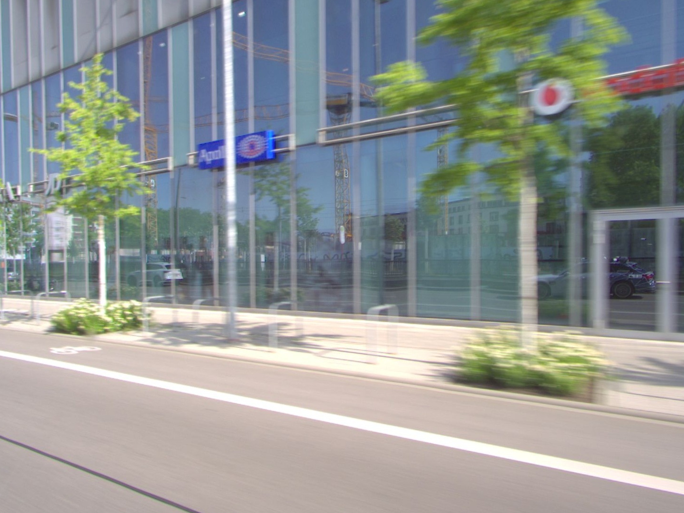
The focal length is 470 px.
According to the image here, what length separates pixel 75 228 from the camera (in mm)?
20465

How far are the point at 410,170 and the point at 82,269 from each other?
1601cm

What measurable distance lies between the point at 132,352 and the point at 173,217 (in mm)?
7860

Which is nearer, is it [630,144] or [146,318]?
[630,144]

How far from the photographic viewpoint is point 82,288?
795 inches

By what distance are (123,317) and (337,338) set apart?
5605mm

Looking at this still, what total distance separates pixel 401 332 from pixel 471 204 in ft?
10.5

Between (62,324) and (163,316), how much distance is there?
284 centimetres

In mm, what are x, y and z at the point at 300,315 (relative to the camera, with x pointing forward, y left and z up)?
(12796, 1149, -1566)

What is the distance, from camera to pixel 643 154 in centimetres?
904

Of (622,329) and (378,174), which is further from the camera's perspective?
(378,174)

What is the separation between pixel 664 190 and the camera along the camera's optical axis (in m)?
8.79

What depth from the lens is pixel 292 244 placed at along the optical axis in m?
13.0

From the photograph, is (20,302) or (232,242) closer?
(232,242)

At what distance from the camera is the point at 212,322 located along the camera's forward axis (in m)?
12.0

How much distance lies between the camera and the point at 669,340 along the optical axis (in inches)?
347

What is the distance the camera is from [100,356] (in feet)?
25.9

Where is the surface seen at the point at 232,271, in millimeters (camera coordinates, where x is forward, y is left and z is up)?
(9388, 2225, -300)

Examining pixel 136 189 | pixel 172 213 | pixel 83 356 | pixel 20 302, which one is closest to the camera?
pixel 83 356

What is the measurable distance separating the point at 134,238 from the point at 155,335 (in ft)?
47.0

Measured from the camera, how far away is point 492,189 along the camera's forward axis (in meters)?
7.03

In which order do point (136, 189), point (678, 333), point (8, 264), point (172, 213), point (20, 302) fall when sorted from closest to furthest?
point (678, 333)
point (136, 189)
point (172, 213)
point (20, 302)
point (8, 264)

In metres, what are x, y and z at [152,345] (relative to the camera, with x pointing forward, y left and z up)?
(9.06, 3.77, -1.71)
